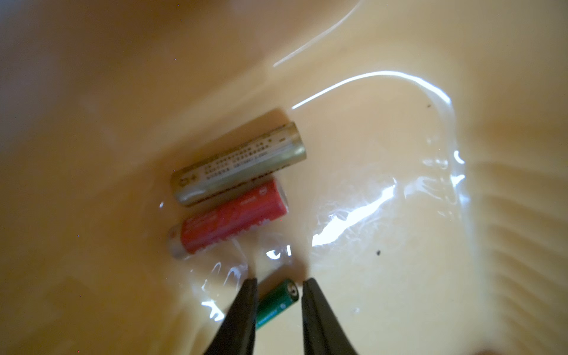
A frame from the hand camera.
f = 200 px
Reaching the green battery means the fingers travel 0.0cm right, 0.2cm down and 0.3cm back.
